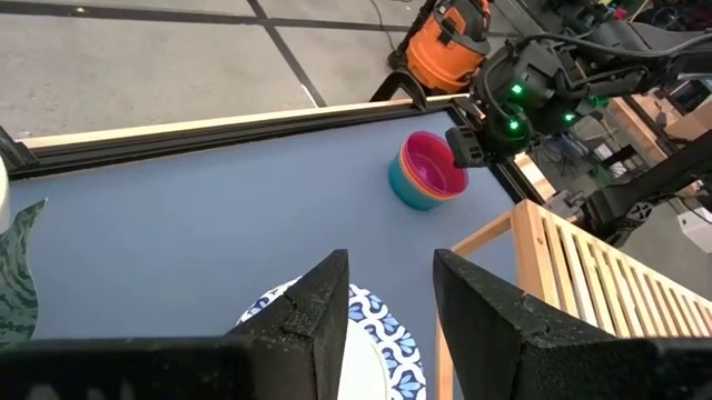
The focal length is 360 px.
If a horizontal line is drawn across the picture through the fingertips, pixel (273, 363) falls below it.
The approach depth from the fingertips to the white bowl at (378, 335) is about 21 centimeters.
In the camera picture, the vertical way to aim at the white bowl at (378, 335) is down.
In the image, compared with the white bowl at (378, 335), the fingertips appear higher.
